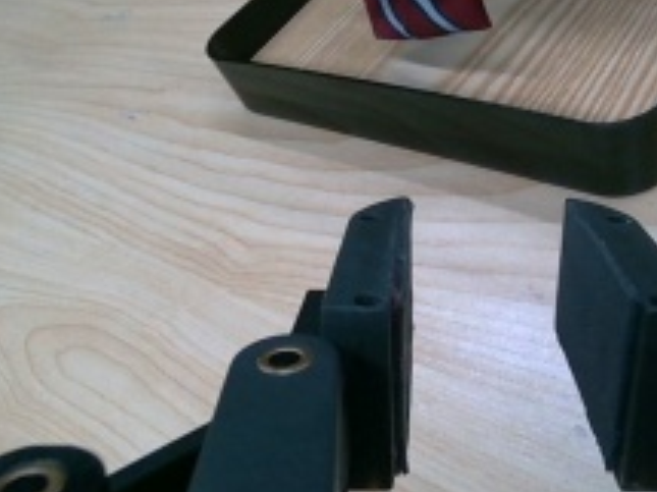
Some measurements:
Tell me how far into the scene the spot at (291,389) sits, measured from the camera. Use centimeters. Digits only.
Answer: 6.7
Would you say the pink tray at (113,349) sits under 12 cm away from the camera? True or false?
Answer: No pink tray in view.
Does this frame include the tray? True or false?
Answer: True.
